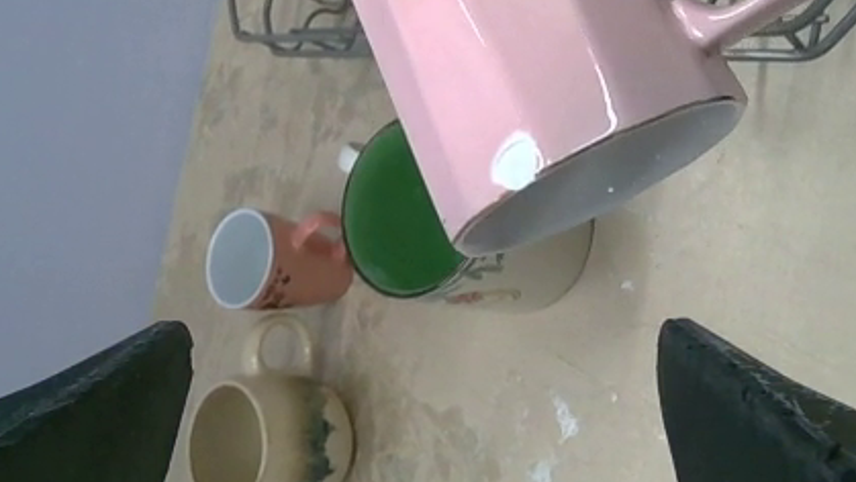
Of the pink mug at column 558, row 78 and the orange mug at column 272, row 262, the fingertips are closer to the pink mug.
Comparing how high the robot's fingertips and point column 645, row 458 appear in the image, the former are higher.
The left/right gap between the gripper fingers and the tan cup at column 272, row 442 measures 11 centimeters to the left.
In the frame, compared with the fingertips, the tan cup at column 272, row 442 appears lower.
